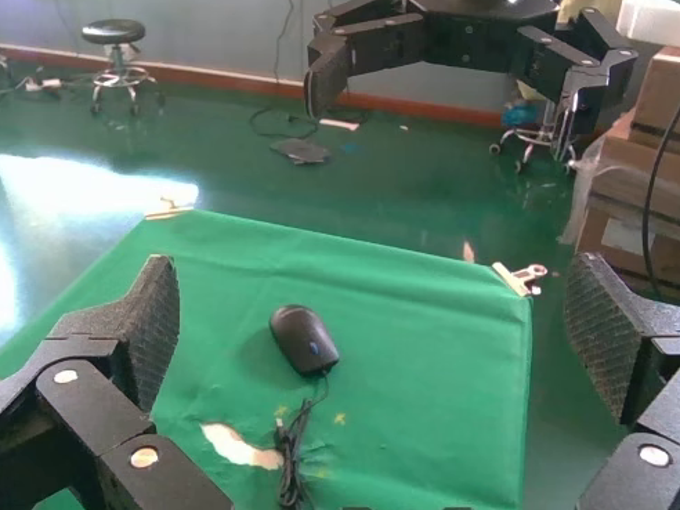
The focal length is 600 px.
- how long is the thing, the black mouse at column 304, row 337
Give it in inches. Return JSON.
- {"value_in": 3.6}
- is the black mouse at column 304, row 337 thinner than 5 inches across
Return JSON.
- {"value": true}
